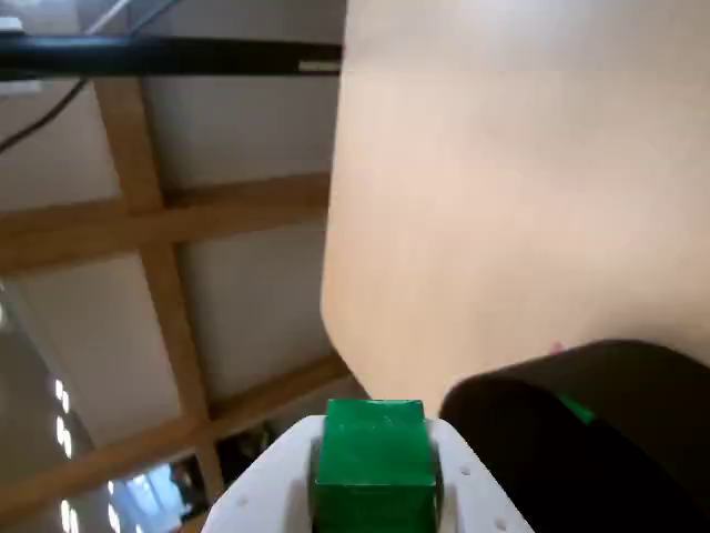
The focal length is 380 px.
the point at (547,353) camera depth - 237 mm
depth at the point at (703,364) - 171 mm
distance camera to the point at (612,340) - 200 mm
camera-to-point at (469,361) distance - 296 mm
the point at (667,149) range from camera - 166 mm
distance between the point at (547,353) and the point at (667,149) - 123 mm
